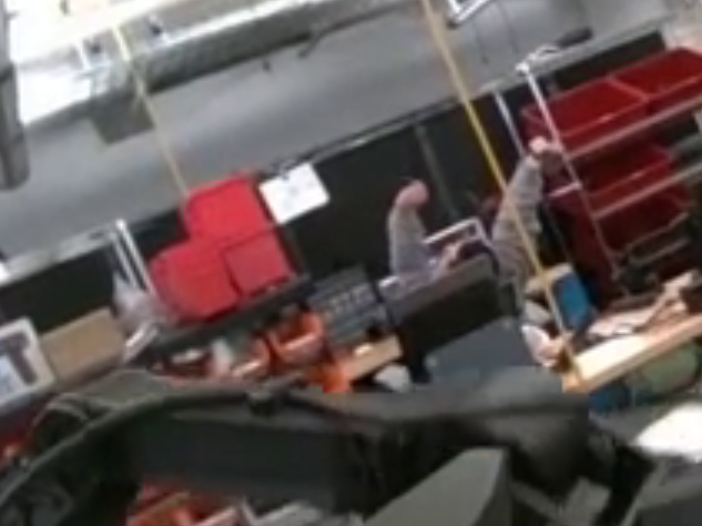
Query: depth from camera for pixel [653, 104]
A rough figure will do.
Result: Roughly 196 inches
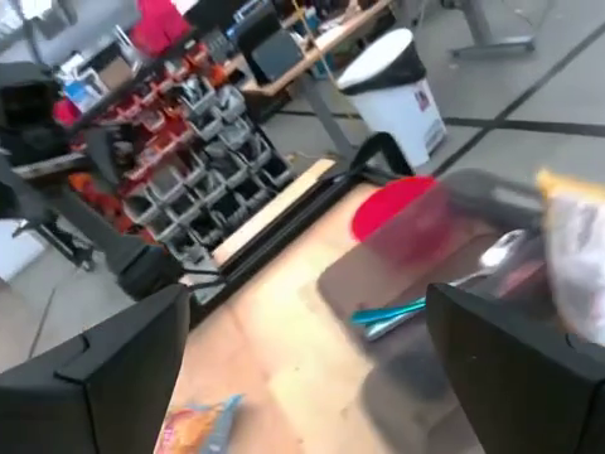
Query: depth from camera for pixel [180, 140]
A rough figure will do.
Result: Roughly 83 inches
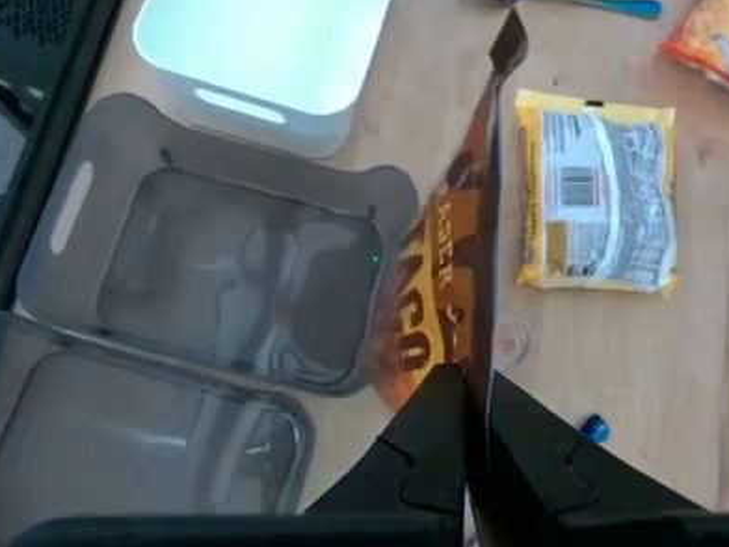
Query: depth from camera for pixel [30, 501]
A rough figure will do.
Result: Roughly 15 inches
